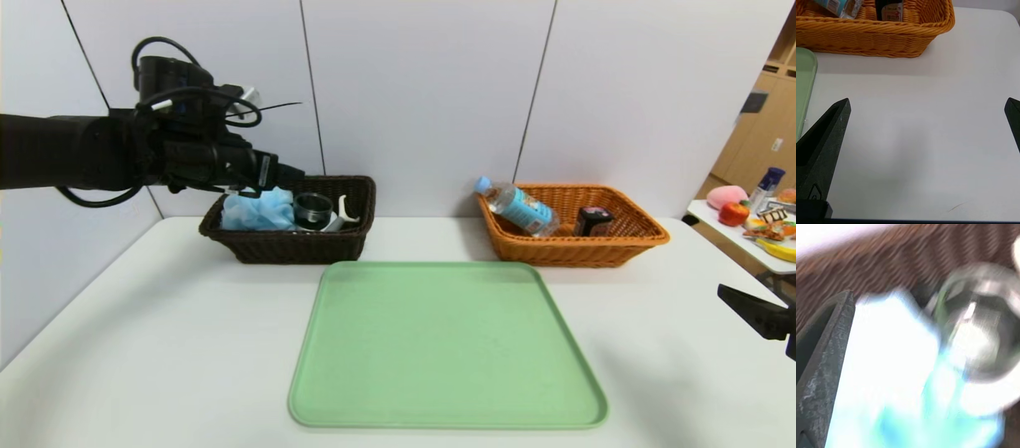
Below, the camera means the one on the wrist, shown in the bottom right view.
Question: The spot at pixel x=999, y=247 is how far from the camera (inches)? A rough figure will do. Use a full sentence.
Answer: The range from the camera to the spot at pixel x=999, y=247 is 11 in.

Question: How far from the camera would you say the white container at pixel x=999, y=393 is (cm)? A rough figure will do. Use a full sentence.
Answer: The white container at pixel x=999, y=393 is at a depth of 26 cm.

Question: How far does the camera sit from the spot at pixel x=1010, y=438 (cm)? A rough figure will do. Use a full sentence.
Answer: The camera sees the spot at pixel x=1010, y=438 at a depth of 25 cm.

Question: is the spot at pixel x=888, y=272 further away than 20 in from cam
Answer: no

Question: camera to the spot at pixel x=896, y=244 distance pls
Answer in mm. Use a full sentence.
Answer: From the viewpoint of this photo, the spot at pixel x=896, y=244 is 236 mm away.

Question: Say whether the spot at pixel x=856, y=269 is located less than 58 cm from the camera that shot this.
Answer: yes

